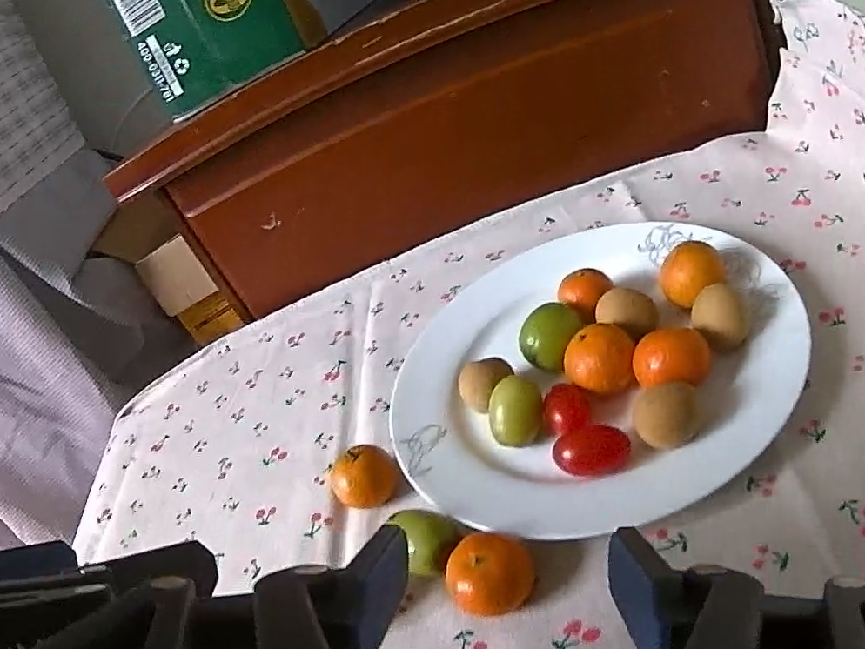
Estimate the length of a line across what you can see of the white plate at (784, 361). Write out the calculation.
Real span ≈ 20.2 cm
Opposite edges: (389, 436), (810, 327)
Span in pixels = √((810 - 389)² + (436 - 327)²) = 435 px
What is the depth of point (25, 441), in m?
0.56
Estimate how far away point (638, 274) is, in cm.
34.2
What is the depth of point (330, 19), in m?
0.38
